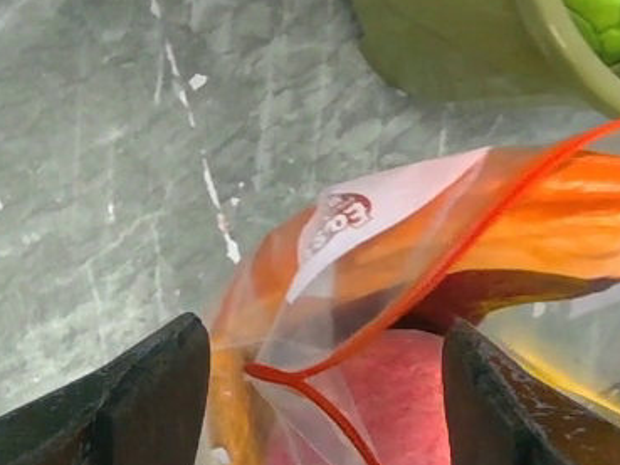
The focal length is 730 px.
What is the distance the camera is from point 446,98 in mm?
340

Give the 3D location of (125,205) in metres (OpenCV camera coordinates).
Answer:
(-0.085, -0.012, 0.342)

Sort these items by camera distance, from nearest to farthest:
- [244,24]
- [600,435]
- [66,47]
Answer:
[600,435]
[66,47]
[244,24]

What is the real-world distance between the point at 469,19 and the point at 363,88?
123mm

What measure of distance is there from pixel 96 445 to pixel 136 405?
14 millimetres

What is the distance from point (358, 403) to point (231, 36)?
220 millimetres

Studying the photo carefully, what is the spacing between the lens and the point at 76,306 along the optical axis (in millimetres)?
337

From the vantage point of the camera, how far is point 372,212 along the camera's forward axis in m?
0.174

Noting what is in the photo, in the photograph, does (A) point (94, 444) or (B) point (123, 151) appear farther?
(B) point (123, 151)

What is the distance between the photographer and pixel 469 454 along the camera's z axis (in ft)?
0.362

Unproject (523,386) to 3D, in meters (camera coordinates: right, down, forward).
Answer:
(0.030, 0.022, 0.099)

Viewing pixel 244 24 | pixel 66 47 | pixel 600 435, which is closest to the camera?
pixel 600 435

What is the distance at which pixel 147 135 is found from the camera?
0.344 m

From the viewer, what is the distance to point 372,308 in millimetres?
169

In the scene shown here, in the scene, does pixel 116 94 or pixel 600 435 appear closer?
pixel 600 435

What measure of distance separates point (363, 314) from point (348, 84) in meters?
0.231

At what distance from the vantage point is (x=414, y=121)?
39.7 centimetres

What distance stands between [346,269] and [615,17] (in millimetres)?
250

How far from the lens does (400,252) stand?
166mm

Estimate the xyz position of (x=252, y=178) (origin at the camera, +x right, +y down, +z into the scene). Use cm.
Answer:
(-2.8, -2.7, 36.5)

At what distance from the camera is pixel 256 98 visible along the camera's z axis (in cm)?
36.3

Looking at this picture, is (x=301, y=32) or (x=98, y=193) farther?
(x=301, y=32)

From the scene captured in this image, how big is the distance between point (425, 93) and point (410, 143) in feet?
0.157
